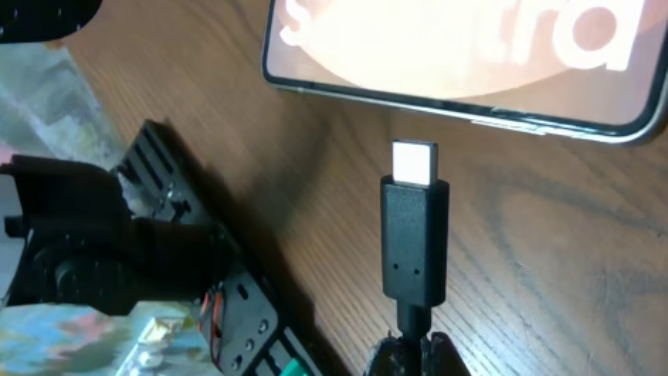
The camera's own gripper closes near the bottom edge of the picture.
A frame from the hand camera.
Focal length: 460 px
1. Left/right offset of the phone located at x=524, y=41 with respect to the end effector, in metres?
right 0.018 m
